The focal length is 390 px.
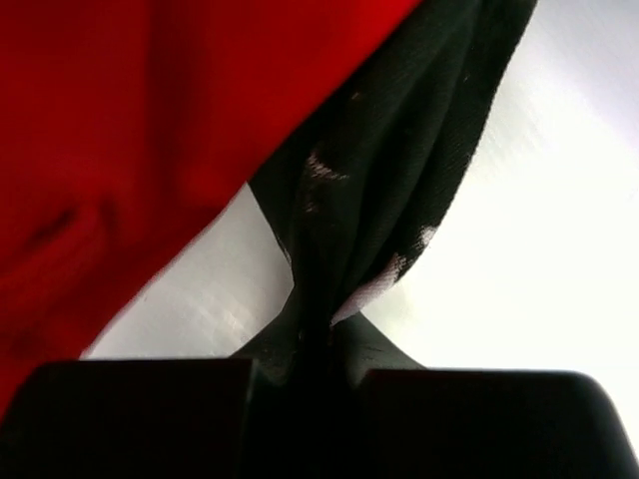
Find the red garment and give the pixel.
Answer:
[130,130]

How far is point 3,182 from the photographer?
13.0 centimetres

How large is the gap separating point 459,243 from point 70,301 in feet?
0.475

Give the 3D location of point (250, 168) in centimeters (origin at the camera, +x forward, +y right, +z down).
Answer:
(13.6, -2.6, -2.5)

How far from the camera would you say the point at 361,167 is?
0.111 metres

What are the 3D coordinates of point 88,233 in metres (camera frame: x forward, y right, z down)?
(0.136, -0.083, -0.003)

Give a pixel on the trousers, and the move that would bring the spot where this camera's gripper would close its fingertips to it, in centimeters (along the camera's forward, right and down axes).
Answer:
(399, 170), offset (-3.7, 2.3, -3.9)

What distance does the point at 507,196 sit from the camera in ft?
0.479

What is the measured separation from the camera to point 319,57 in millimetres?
126

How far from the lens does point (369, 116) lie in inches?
4.38

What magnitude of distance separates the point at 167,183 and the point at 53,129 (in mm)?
42

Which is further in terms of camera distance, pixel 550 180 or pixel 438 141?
pixel 550 180

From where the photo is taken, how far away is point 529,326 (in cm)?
15.3

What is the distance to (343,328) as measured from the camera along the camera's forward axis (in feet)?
0.318

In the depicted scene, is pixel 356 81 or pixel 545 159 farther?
pixel 545 159

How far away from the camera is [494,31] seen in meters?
0.122

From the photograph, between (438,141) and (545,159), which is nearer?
(438,141)

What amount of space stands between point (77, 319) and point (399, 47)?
145mm

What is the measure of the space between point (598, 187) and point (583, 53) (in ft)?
0.161
